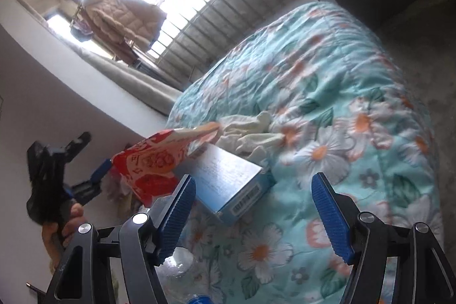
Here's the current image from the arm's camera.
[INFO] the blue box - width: 6.8 centimeters
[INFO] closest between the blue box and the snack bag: The blue box
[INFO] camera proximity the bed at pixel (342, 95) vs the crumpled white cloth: The bed
